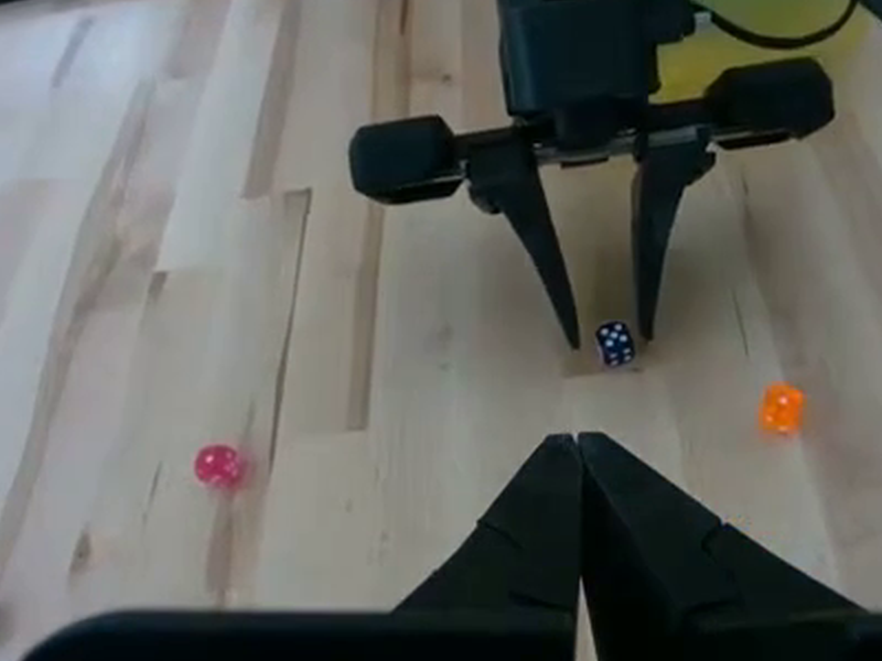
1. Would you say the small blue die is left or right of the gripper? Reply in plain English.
That's right.
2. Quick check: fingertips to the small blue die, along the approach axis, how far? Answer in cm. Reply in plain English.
18.8cm more.
